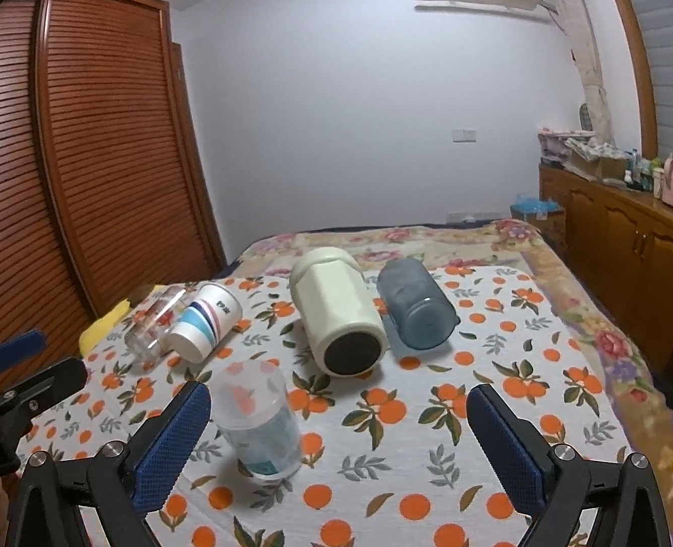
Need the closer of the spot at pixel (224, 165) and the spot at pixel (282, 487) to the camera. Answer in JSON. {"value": "spot at pixel (282, 487)"}
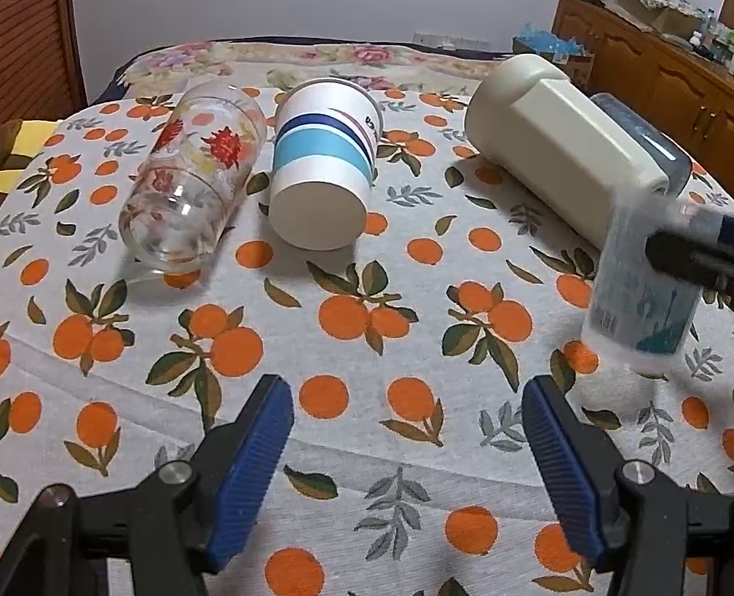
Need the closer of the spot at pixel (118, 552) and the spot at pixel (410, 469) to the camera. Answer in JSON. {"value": "spot at pixel (118, 552)"}
